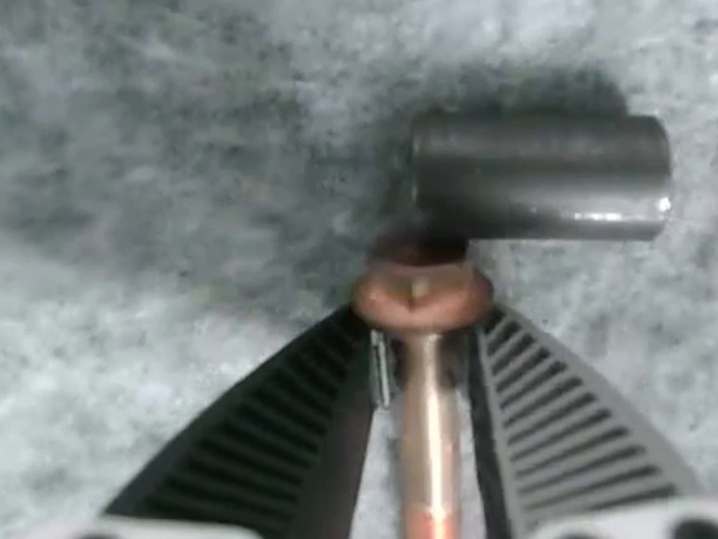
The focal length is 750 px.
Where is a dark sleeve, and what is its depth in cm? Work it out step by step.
Pixel: (544, 177)
Opposite edges: (412, 173), (670, 176)
Apparent size = √((670 − 412)² + (176 − 173)²) = 258 px
True size ≈ 3.4 cm
Distance from the camera = focal length × true size ÷ apparent size = 750 × 3.4 ÷ 258 = 9.9 cm
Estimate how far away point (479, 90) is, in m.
0.105
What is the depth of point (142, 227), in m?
0.111
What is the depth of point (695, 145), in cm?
10.8
